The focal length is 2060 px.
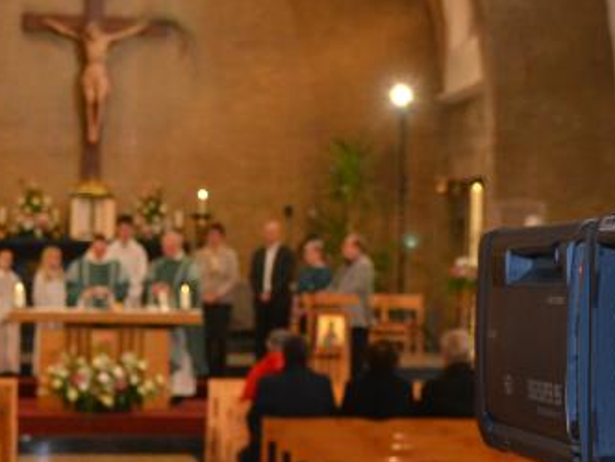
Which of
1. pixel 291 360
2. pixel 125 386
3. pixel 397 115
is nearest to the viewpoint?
pixel 291 360

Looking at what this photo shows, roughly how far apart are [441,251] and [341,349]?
6490mm

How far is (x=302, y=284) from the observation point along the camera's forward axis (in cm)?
2059

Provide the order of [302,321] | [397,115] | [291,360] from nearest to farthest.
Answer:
[291,360], [302,321], [397,115]

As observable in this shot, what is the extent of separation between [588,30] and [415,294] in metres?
7.03

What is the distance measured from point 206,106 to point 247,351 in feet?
11.1

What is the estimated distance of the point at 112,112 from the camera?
1011 inches

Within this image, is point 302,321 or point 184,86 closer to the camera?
point 302,321

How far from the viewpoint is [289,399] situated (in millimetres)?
12349

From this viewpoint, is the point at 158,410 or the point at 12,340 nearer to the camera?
the point at 158,410

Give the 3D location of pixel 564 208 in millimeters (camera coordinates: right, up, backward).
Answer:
(2429, 209, -19398)

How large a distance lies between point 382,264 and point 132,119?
362 centimetres

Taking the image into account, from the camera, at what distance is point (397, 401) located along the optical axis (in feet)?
41.1

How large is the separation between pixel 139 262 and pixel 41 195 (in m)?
4.44

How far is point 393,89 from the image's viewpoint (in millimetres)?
24280

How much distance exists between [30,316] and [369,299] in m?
3.79

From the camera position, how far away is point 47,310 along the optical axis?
18.0 metres

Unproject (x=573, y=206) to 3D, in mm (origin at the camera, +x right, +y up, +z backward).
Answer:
(2519, 226, -19407)

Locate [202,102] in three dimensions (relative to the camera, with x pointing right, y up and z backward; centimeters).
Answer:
(-131, 160, -2581)

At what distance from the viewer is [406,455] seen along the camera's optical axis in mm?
9819

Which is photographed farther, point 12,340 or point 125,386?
point 12,340

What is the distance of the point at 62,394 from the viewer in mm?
17371

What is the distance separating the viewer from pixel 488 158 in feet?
63.4
